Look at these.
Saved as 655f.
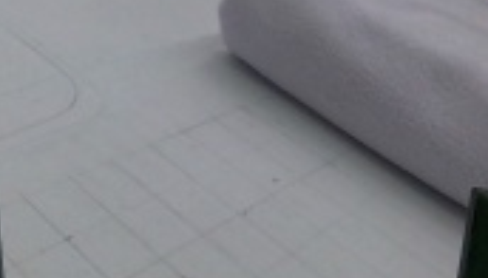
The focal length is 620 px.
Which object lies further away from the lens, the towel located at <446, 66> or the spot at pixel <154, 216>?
the towel located at <446, 66>
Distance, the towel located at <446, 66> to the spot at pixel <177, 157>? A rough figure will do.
112 mm
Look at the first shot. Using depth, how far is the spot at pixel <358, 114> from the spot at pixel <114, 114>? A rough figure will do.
103 mm
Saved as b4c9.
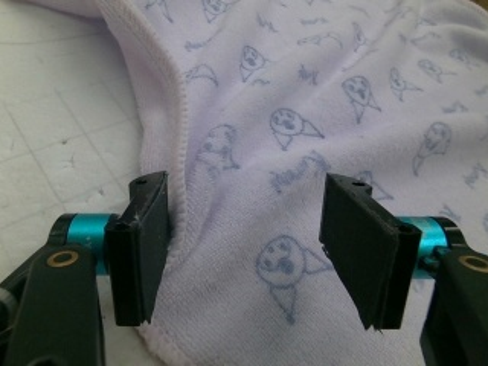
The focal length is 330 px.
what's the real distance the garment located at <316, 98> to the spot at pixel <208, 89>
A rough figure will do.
65 mm
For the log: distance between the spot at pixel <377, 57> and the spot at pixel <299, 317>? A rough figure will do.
206 mm
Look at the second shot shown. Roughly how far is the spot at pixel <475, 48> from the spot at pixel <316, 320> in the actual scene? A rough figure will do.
335 mm
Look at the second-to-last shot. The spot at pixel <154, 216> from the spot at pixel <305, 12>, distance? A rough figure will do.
122 mm
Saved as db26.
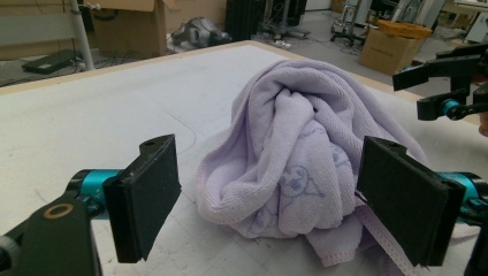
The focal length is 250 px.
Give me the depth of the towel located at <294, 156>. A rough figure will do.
159 mm
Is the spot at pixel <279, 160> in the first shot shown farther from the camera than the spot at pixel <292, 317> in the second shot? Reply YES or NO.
YES
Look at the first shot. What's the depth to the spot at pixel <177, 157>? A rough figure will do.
240 mm
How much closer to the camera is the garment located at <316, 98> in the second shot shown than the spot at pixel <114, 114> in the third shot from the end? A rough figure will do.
70 mm
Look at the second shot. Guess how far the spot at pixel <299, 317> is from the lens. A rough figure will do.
94 mm
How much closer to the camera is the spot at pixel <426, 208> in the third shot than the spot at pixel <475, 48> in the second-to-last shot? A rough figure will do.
253 mm
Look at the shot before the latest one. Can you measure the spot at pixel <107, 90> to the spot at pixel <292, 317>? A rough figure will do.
115 mm
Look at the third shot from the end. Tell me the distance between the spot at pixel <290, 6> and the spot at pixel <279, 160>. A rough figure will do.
71 mm
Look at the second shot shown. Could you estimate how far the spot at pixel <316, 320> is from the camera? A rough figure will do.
95 mm
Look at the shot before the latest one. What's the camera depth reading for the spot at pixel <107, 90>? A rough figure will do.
138 mm
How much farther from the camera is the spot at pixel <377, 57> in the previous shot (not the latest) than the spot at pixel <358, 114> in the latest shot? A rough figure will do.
46 mm
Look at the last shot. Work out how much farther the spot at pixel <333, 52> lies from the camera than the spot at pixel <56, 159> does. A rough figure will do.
2653 mm
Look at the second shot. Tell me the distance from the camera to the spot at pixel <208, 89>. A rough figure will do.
151 mm
